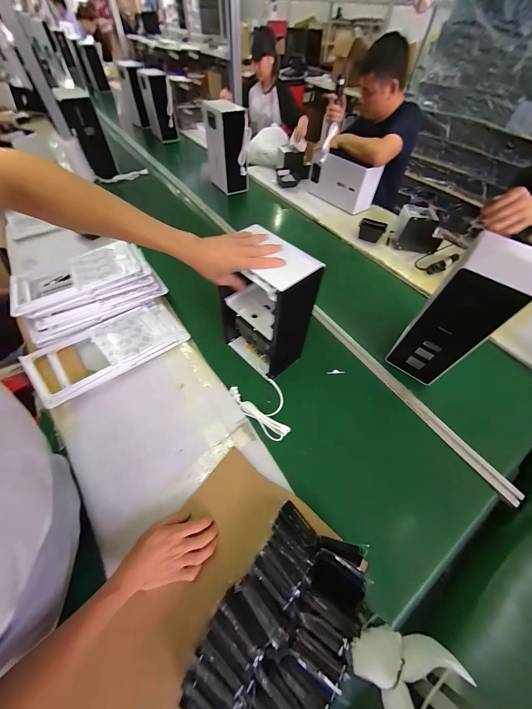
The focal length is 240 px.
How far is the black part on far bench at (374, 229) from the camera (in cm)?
115.1
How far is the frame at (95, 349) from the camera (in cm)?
72.3
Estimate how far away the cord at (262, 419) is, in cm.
65.5
